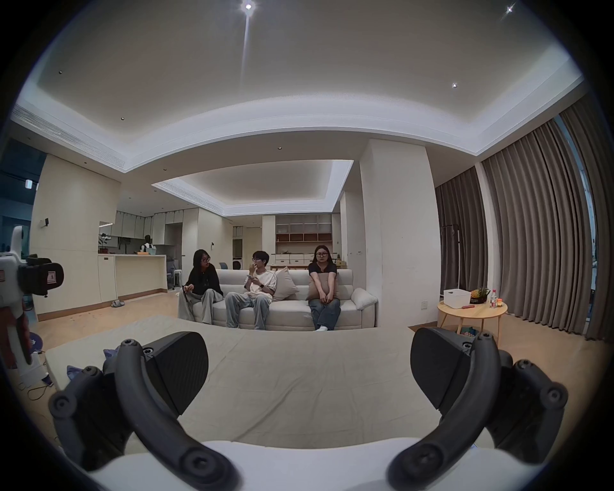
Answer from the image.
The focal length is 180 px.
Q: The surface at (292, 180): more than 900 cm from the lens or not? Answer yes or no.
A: No
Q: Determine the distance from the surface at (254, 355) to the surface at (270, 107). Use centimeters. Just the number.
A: 238
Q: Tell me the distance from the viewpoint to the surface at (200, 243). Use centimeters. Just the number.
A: 481
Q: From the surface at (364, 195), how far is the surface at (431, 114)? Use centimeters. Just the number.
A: 150
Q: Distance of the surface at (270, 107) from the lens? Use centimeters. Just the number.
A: 171
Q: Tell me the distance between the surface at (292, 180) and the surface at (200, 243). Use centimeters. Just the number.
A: 324
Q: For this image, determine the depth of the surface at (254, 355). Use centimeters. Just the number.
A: 78
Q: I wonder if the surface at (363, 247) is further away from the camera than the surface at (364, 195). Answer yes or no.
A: Yes
